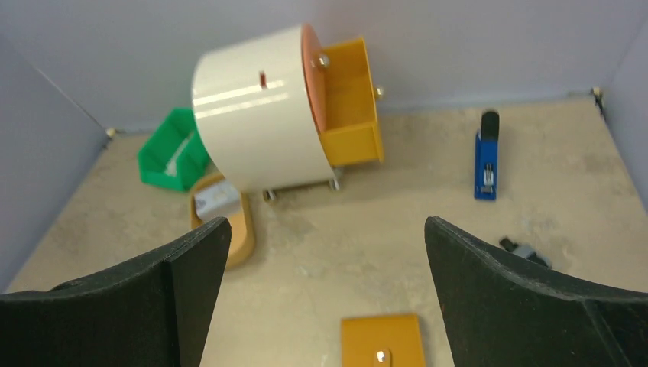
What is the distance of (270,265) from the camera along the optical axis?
54.8cm

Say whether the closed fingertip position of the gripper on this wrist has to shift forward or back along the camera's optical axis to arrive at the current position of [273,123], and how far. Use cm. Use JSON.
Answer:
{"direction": "forward", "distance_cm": 29.2}

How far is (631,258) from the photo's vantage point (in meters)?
0.429

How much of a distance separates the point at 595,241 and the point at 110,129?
1.106 m

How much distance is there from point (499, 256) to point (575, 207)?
497 millimetres

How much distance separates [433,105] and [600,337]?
2.177 feet

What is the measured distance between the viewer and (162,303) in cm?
8.9

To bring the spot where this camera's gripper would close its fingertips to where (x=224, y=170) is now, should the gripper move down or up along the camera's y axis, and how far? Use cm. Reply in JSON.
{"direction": "up", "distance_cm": 4.4}

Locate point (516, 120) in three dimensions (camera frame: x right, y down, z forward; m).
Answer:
(0.340, -0.126, 0.603)

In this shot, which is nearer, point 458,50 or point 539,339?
point 539,339

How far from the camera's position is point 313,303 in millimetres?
494

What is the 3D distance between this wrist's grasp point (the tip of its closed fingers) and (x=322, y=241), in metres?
0.409

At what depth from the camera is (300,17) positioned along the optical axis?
56.9 centimetres

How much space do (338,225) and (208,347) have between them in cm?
27.3

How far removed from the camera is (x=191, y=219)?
1.952 ft

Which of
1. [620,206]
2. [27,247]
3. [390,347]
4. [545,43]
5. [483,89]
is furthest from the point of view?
[27,247]

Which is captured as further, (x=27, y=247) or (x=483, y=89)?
(x=27, y=247)

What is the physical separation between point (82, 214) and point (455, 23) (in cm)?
85.0

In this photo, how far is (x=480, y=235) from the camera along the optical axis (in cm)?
49.5

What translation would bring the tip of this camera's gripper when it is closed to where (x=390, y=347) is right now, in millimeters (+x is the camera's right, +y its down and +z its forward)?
(78, 186, 270)

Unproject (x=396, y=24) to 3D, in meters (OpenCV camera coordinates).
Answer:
(0.112, -0.276, 0.555)

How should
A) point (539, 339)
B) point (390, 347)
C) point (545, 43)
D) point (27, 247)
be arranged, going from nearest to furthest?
1. point (539, 339)
2. point (390, 347)
3. point (545, 43)
4. point (27, 247)

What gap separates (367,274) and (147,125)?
0.718m

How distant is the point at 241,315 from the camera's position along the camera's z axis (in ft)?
1.673

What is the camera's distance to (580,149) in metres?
0.537

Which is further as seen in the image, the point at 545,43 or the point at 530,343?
the point at 545,43

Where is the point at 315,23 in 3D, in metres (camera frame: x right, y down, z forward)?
(-0.025, -0.288, 0.574)
